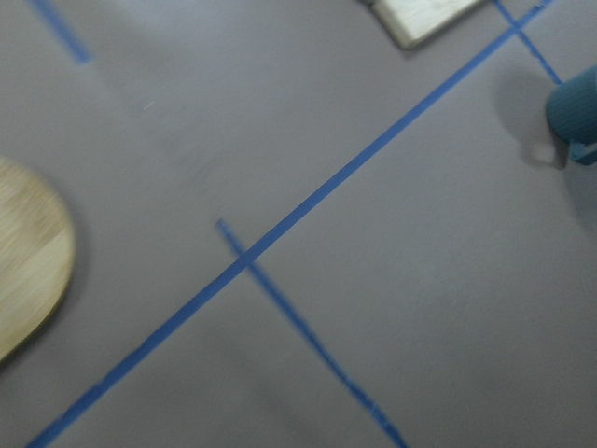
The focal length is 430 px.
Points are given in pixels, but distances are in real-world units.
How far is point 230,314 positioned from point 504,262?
0.28 meters

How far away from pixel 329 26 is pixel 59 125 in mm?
260

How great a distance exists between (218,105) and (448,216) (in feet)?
0.80

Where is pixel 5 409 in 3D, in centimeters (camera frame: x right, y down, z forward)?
(-20.4, 12.7, 29.9)

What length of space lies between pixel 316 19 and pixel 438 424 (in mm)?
397

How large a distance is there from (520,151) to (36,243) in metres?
0.47

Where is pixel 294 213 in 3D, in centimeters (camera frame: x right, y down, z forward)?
(-0.4, -1.2, 38.2)

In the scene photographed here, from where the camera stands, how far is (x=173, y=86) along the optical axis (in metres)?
0.37

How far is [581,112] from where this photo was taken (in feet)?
1.50

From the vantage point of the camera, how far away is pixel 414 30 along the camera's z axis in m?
0.45

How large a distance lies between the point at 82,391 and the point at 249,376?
4.84 inches

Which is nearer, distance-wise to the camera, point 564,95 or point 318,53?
point 318,53

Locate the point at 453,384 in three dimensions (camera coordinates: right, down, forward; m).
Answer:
(0.145, 0.147, 0.405)

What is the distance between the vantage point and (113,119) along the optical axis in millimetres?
348

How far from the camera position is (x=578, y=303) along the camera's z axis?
46.4 cm

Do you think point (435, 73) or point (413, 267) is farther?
point (435, 73)

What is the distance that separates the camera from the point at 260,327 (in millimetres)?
360

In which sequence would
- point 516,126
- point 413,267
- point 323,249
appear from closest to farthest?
1. point 323,249
2. point 413,267
3. point 516,126

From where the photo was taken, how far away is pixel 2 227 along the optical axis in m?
0.31

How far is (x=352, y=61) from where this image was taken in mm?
424

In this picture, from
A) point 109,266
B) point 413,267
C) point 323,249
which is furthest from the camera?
point 413,267

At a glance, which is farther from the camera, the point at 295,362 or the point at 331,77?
the point at 331,77

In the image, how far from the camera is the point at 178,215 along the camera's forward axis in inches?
13.89
